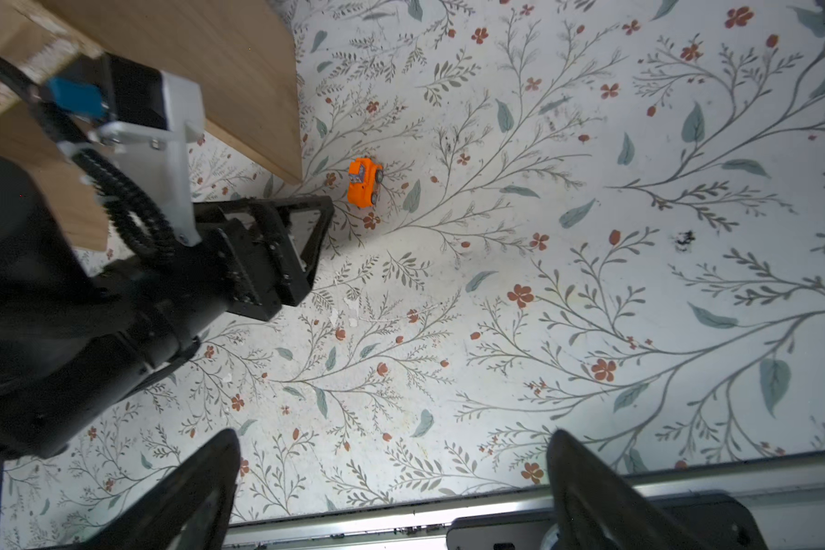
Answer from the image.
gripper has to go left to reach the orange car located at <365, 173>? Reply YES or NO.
YES
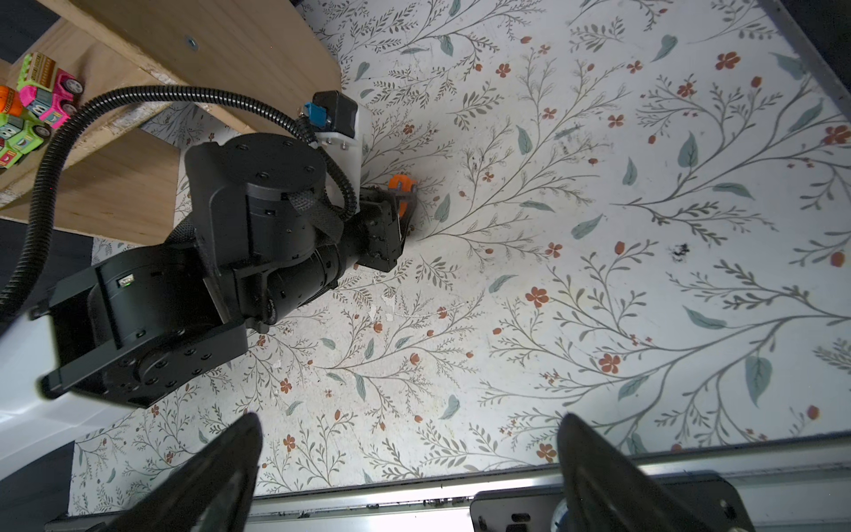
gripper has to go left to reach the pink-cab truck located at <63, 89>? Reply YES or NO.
YES
